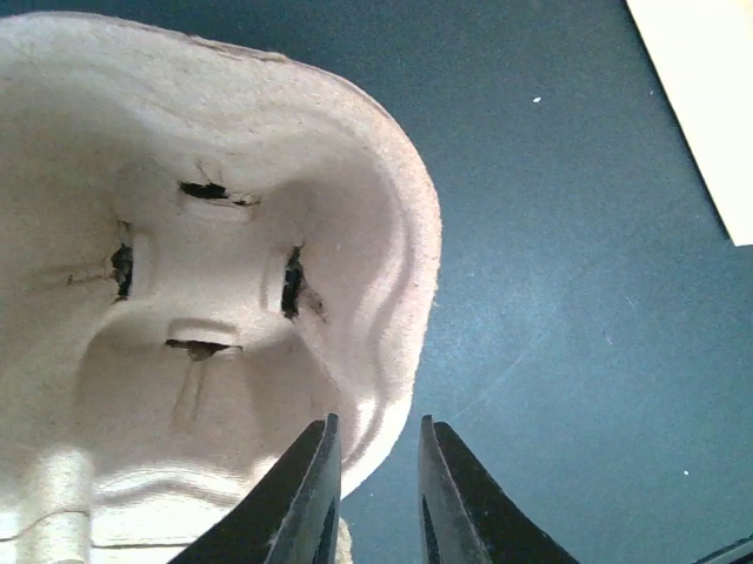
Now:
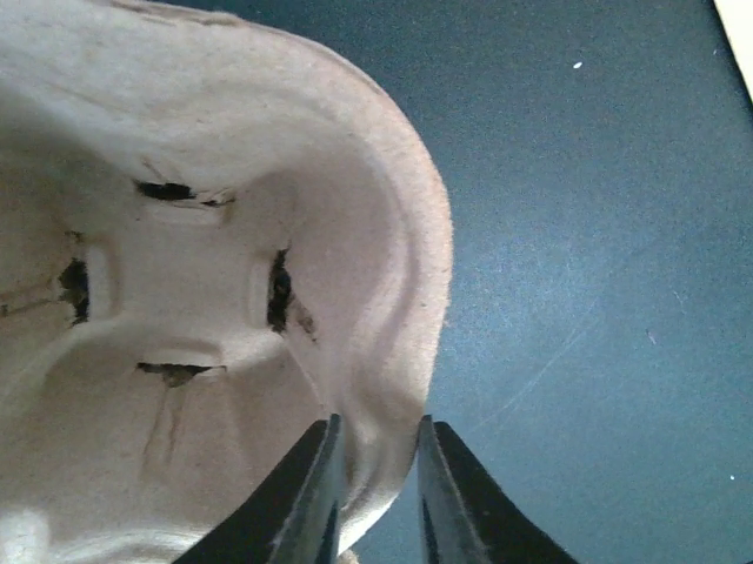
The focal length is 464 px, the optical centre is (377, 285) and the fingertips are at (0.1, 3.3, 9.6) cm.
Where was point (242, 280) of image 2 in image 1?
[262, 270]
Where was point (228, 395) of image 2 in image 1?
[244, 370]
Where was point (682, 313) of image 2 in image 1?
[635, 317]
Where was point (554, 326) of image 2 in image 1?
[521, 326]
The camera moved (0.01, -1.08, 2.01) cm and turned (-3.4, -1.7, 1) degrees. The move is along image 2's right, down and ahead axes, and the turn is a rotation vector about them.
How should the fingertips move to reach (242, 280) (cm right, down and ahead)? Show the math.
In image 1: (262, 270)
Lens distortion: small
With the camera's turn undone = (262, 270) rotated by (3.4, 1.7, -1) degrees = (276, 244)
Parallax in y = 244 − 280 = -36 px
Pixels from centre = 244 − 285 = -41 px
Depth = (focal length × move down − pixels from centre × move ahead) ÷ parallax = (464 × (-1.08) − (-41) × 2.01) ÷ (-36) = (-501.12 − (-82.41)) ÷ (-36) = -418.71 ÷ (-36) = 11.6 cm
Right of the camera = (x − centre x) × depth ÷ focal length = (242 − 377) × 11.6 ÷ 464 = -3.4 cm
Down from the camera = (y − centre y) × depth ÷ focal length = (280 − 285) × 11.6 ÷ 464 = -0.1 cm
From the fingertips = (right, down, depth) − fingertips = (-3.4, -0.1, 11.6) − (0.1, 3.3, 9.6) = (-3.5, -3.4, 2.0) cm
Is that point where the fingertips would close? no
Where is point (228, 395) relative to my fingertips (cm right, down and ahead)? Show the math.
In image 1: (244, 370)
Lens distortion: small
With the camera's turn undone = (244, 370) rotated by (3.4, 1.7, -1) degrees = (261, 343)
Parallax in y = 343 − 395 = -52 px
Pixels from centre = 343 − 285 = 58 px
Depth = (focal length × move down − pixels from centre × move ahead) ÷ parallax = (464 × (-1.08) − 58 × 2.01) ÷ (-52) = (-501.12 − 116.58) ÷ (-52) = -617.7 ÷ (-52) = 11.9 cm
Right of the camera = (x − centre x) × depth ÷ focal length = (228 − 377) × 11.9 ÷ 464 = -3.8 cm
Down from the camera = (y − centre y) × depth ÷ focal length = (395 − 285) × 11.9 ÷ 464 = 2.8 cm
From the fingertips = (right, down, depth) − fingertips = (-3.8, 2.8, 11.9) − (0.1, 3.3, 9.6) = (-3.9, -0.5, 2.3) cm
Is that point where the fingertips would close? no
